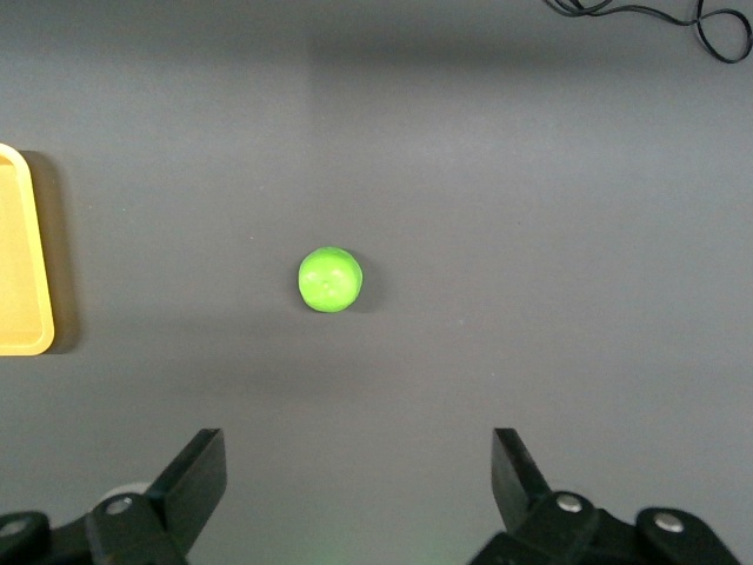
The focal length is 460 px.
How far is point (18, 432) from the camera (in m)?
0.628
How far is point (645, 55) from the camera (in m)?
0.530
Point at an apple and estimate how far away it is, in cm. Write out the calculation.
Location: (331, 279)
Endpoints: (330, 246), (330, 312)
Span in pixels = 312 - 246 = 66 px
Real span ~ 7.7 cm
Depth = focal length * real span / span in pixels = 460 * 7.7 / 66 = 53.7 cm
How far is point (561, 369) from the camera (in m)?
0.605
